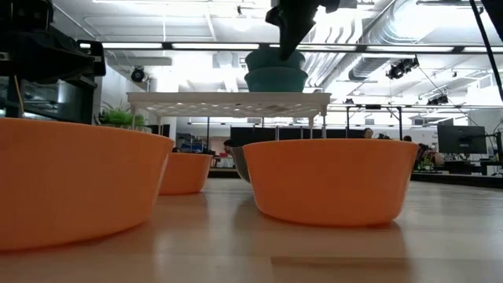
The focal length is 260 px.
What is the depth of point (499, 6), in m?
0.389
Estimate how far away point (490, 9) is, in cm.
40.5
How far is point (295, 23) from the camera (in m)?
0.436
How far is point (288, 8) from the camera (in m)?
0.447
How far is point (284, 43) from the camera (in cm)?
44.4
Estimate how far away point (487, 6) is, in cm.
40.6
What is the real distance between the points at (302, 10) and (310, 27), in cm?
3.2
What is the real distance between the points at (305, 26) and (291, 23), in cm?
2.3
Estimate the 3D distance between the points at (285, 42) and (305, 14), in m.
0.052
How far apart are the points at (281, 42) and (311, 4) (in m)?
0.083
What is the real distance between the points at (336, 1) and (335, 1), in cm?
0.2
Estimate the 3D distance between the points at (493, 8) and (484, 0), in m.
0.020
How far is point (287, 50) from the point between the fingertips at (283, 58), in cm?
1.5
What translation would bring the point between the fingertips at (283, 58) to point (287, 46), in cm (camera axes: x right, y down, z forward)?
0.5, -1.6, -1.3
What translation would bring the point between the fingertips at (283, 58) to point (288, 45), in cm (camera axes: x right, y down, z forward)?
0.6, -1.9, -1.4
